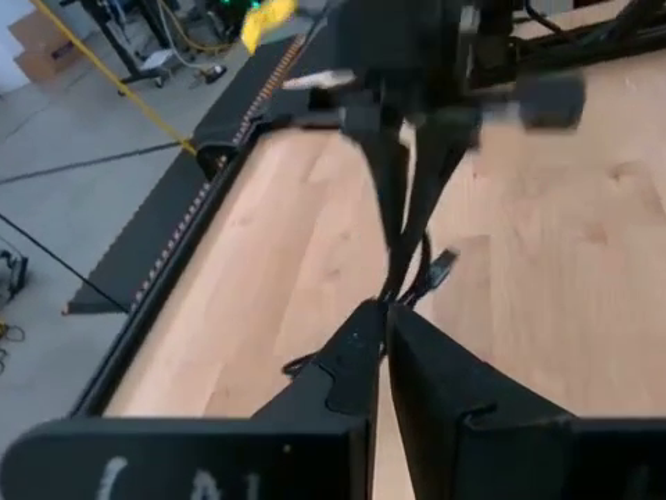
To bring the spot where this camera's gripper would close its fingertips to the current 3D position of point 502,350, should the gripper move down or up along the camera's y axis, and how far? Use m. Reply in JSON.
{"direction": "down", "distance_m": 0.056}

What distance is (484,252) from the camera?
409 mm

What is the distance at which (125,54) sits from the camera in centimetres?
446.1

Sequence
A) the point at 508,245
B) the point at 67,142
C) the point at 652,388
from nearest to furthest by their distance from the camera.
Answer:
the point at 652,388 → the point at 508,245 → the point at 67,142

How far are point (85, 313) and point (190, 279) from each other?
6.204 feet

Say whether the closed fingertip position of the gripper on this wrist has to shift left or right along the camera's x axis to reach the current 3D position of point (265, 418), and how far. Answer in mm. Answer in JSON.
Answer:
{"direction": "left", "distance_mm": 21}

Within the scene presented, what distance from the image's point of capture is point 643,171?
1.345 feet

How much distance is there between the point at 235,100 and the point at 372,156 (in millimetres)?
3312

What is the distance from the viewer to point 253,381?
1.302 feet

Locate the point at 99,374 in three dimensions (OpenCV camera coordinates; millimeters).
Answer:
(-230, 122, 444)

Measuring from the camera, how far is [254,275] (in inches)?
19.61

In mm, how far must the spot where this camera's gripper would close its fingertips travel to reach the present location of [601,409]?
251

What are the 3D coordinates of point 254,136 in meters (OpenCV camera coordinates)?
(-0.126, -0.182, 0.728)

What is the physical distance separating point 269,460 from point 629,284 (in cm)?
38.0

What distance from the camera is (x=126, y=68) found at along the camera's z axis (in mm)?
4716

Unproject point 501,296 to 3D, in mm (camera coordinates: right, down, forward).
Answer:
(140, 39, 369)

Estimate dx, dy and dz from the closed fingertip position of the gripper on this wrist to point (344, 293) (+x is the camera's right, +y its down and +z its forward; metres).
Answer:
(-0.001, 0.022, 0.324)

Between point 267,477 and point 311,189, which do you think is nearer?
point 267,477

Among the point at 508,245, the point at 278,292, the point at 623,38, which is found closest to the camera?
the point at 508,245

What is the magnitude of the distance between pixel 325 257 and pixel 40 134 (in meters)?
5.126

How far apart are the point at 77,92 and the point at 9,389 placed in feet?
14.204

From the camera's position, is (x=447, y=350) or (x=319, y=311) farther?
(x=319, y=311)

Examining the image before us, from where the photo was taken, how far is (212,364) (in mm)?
427

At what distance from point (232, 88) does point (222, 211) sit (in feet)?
10.632

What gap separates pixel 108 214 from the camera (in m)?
2.730

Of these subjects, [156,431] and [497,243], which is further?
[497,243]

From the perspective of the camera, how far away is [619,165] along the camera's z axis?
42.6 cm
